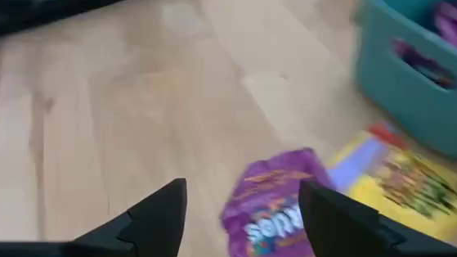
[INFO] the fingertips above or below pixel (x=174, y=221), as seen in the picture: above
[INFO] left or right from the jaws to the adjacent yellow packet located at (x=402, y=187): right
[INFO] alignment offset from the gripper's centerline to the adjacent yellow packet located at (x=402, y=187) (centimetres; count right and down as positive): (11, 3)
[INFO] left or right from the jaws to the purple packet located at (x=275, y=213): right
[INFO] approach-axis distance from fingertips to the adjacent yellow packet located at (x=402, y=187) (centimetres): 5
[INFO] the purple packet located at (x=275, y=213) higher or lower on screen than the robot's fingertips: lower
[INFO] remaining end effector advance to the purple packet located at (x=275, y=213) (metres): 0.05
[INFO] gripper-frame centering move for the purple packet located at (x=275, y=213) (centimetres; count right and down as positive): (3, 5)
